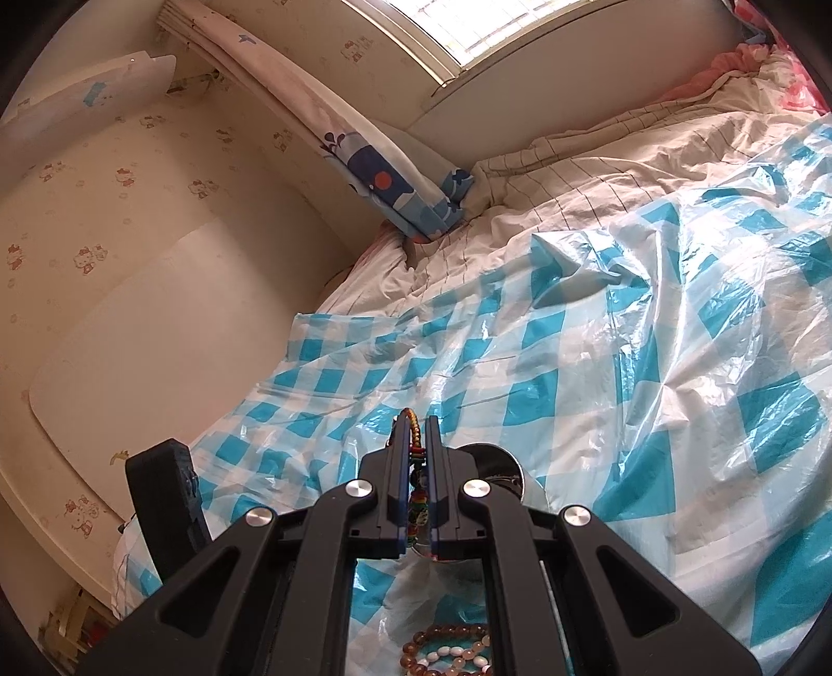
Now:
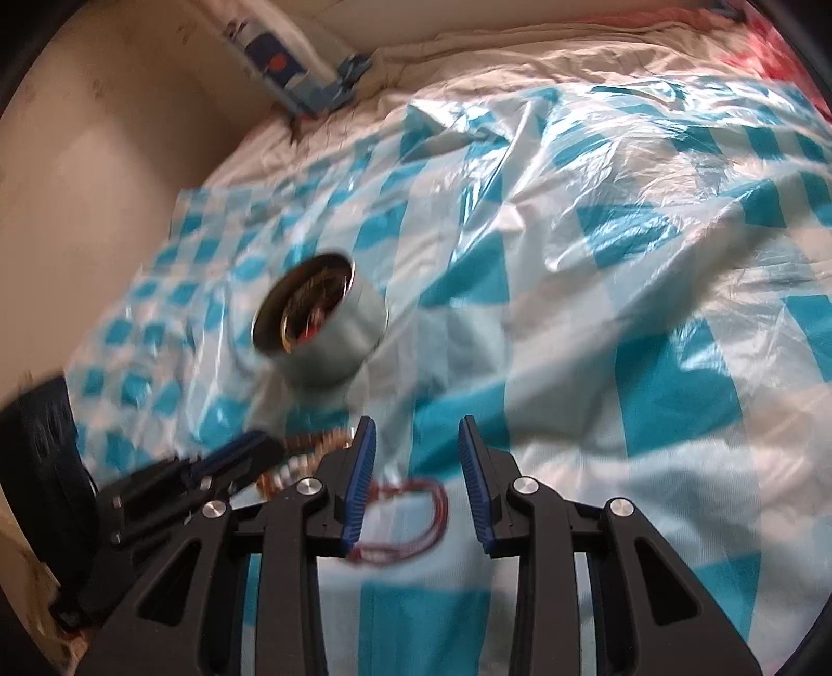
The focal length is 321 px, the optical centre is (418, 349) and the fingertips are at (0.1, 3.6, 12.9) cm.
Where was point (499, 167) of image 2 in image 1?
[652, 330]
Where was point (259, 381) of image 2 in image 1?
[405, 561]
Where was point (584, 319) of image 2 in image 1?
[742, 534]
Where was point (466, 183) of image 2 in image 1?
[617, 347]
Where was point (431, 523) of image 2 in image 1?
out of view
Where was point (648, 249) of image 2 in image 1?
[800, 444]
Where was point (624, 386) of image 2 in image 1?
[761, 589]
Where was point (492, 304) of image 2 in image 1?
[659, 514]
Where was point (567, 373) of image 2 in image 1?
[721, 592]
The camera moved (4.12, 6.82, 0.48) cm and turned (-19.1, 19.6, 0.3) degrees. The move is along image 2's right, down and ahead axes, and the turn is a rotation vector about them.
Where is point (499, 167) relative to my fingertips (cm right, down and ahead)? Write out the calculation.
Match in image 1: (652, 330)
Lens distortion: too large to triangulate
Estimated depth: about 24.7 cm
Right of the camera: about 7.3 cm
Down from the camera: about -16.2 cm
From the fingertips = (right, down, depth) - fingertips = (7.3, -16.2, 24.7) - (0.1, 3.6, 12.9) = (7.2, -19.8, 11.8) cm
If I closed now, would that point be between the fingertips? no
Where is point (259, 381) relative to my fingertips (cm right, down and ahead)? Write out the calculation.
Match in image 1: (405, 561)
Lens distortion: too large to triangulate
Estimated depth: about 25.3 cm
Right of the camera: about -13.7 cm
Down from the camera: about 2.8 cm
From the fingertips = (right, down, depth) - fingertips = (-13.7, 2.8, 25.3) - (0.1, 3.6, 12.9) = (-13.8, -0.8, 12.4) cm
If I closed now, would that point be between the fingertips? no
